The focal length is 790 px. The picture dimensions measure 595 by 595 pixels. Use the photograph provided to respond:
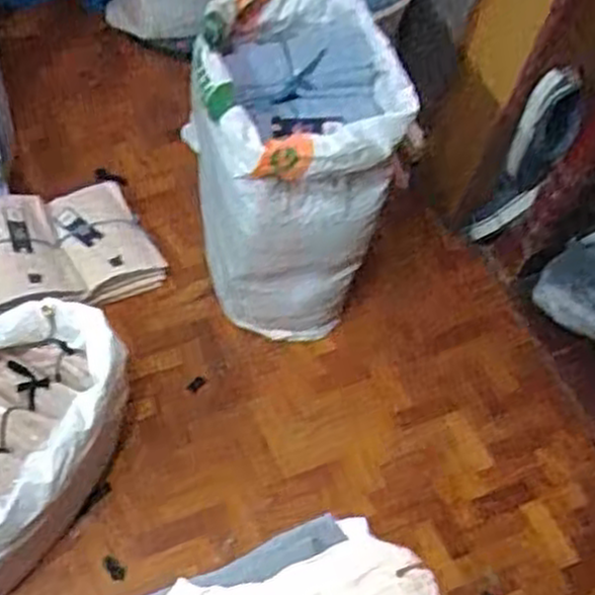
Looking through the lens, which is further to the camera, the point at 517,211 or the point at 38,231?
the point at 517,211

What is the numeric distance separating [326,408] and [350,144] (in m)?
0.53

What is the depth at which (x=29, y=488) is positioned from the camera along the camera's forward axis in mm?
1107

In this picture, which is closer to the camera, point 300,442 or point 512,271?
point 300,442

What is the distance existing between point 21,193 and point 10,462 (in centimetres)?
60.8

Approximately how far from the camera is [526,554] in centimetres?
146.1

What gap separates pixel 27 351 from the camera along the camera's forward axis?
4.249 feet

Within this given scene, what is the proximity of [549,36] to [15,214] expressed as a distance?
1.02m

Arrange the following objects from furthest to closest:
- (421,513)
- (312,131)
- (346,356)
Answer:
(346,356) > (421,513) > (312,131)

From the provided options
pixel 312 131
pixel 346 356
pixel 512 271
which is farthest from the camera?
pixel 512 271

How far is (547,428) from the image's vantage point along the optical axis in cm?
163.1

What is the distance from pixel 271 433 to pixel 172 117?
0.83m

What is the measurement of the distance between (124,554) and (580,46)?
1.19m

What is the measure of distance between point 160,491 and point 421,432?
1.697ft

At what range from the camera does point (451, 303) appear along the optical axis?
1831 millimetres

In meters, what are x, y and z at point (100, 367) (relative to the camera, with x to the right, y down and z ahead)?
(-0.311, 0.110, 1.226)

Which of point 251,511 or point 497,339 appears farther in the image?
point 497,339

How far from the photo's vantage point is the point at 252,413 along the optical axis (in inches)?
61.39

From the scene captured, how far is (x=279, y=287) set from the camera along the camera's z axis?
1.51 metres

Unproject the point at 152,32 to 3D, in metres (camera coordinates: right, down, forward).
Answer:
(-0.358, -0.632, 2.005)

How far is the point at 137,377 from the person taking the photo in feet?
5.07

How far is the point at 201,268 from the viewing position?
67.32 inches

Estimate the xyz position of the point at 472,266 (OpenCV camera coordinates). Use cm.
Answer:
(37.7, -5.9, 184.7)
